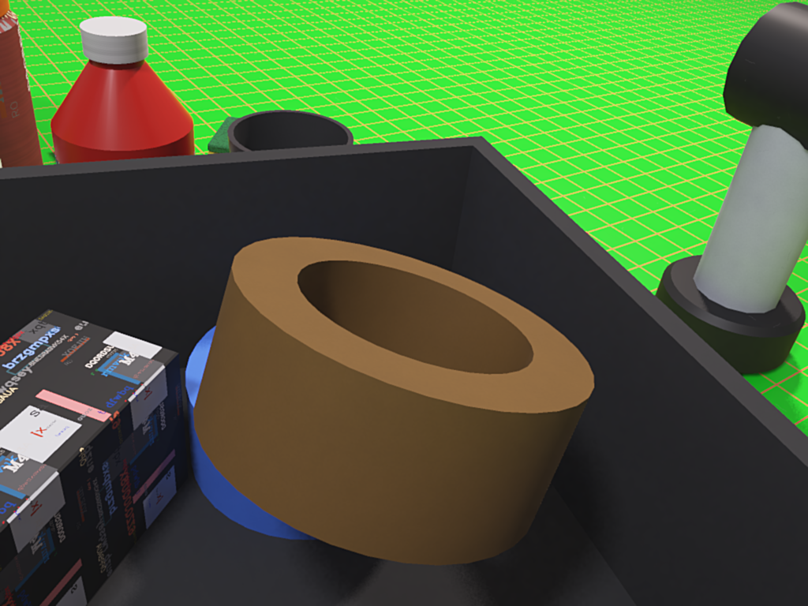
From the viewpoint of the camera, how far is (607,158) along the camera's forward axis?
2.317 feet

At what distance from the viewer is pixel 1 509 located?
240mm

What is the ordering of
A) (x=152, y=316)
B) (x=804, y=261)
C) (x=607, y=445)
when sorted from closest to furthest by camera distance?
(x=607, y=445) < (x=152, y=316) < (x=804, y=261)

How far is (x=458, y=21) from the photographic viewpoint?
39.93 inches

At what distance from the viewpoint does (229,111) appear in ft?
2.290

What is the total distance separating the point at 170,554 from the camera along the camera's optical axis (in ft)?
1.047

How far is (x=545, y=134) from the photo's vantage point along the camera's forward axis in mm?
735

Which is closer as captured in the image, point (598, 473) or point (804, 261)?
point (598, 473)

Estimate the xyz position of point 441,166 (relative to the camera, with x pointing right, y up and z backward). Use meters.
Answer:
(0.019, 0.070, -0.400)

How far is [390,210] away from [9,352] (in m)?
0.191

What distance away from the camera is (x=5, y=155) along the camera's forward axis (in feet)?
1.599

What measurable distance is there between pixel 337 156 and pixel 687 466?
208 mm

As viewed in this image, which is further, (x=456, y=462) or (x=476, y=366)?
(x=476, y=366)

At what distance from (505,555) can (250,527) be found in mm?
111

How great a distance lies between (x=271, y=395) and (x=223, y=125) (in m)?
0.454

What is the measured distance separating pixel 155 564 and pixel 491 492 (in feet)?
0.578

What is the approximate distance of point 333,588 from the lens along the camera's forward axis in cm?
31.5

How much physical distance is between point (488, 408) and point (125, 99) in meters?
0.269

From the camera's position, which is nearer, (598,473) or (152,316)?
(598,473)

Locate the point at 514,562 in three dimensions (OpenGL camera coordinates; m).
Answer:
(0.048, -0.112, -0.334)

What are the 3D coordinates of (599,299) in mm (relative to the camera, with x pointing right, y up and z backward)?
(80, 1, -318)

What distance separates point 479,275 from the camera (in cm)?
41.3

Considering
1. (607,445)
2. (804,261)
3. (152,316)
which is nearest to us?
(607,445)
